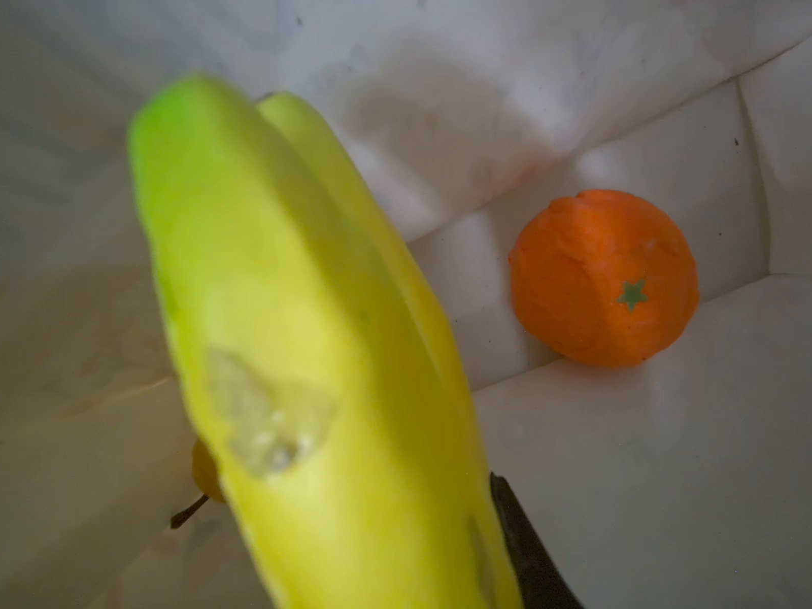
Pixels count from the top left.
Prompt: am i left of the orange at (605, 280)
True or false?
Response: true

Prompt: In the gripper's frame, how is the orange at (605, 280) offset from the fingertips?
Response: right: 0.066 m, up: 0.036 m, forward: 0.054 m

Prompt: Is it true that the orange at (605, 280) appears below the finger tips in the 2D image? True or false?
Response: false

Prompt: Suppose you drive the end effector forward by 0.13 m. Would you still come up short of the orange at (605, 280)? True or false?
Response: false

